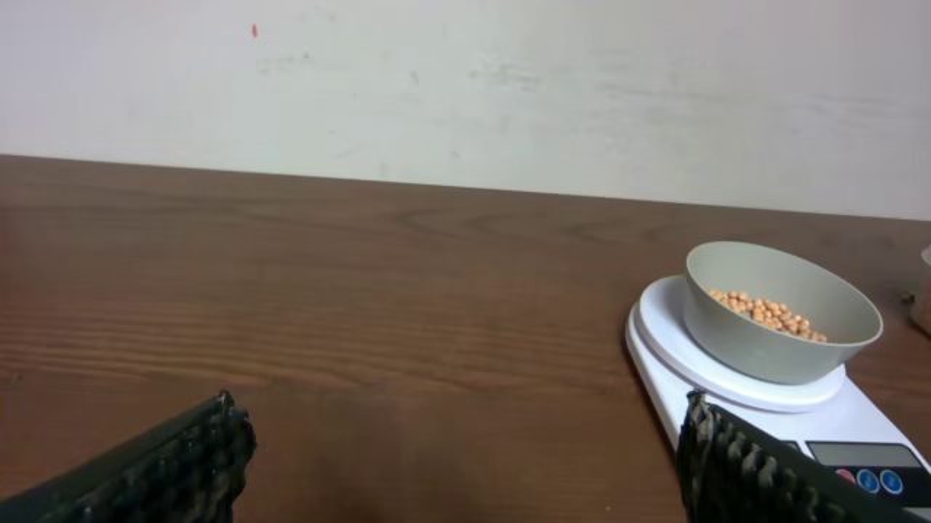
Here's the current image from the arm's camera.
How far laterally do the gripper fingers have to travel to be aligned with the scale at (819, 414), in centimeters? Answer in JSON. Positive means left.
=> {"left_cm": -23}
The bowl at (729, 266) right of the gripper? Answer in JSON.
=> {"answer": true}
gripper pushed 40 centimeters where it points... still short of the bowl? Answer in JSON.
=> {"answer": false}
